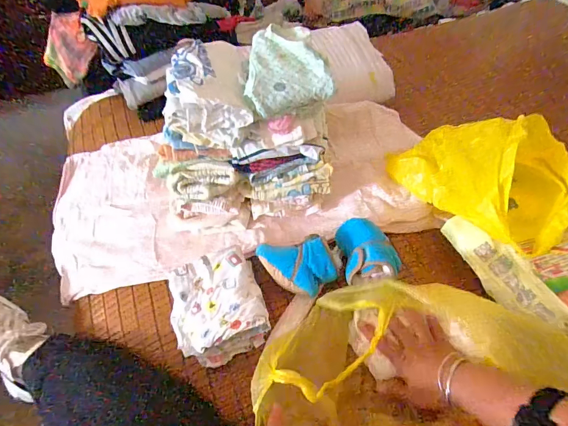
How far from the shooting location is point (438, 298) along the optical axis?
58.1 cm

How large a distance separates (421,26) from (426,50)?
9.5cm

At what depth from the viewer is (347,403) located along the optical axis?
0.479m

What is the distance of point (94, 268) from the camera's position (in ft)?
2.362

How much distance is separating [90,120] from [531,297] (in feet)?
3.532

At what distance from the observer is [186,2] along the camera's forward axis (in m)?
0.917

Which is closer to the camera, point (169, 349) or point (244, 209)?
point (169, 349)

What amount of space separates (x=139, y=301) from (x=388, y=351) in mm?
429

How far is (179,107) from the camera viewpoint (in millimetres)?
531

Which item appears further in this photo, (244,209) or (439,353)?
(244,209)

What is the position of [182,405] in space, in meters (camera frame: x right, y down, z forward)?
(-0.151, 0.289, 0.564)

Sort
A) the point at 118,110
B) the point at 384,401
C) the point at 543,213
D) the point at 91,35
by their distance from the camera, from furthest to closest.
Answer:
the point at 118,110 → the point at 91,35 → the point at 543,213 → the point at 384,401

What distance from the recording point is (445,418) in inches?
17.03

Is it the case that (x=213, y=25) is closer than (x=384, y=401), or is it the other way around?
(x=384, y=401)

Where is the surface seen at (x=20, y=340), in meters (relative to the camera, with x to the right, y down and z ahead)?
(-0.452, 0.220, 0.654)

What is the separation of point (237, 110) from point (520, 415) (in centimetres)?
48.9

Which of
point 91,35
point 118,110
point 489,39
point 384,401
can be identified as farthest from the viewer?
point 489,39

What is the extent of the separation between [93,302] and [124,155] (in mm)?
347

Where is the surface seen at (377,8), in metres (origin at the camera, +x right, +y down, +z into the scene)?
(0.352, -0.770, 1.394)

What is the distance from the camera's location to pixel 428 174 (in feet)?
2.179

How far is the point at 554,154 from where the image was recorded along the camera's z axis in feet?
1.972

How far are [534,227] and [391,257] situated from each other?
232 millimetres

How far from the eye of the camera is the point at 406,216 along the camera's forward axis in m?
0.702
